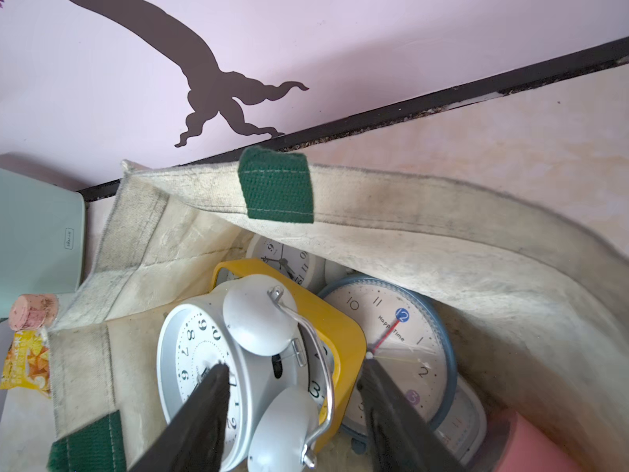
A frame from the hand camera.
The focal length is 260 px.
Operator: In which direction, rightward or leftward from the camera, would a sideways sweep of the white twin-bell alarm clock at 254,368 bring it into contact with the blue-rimmed round clock at 405,339? Answer in JSON.
Robot: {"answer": "rightward"}
Operator: If a scanner bar swept this photo starting at its right side, which would it pass over sooner, the blue-rimmed round clock at 405,339 or the white twin-bell alarm clock at 254,368? Answer in JSON.
Robot: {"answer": "the blue-rimmed round clock"}
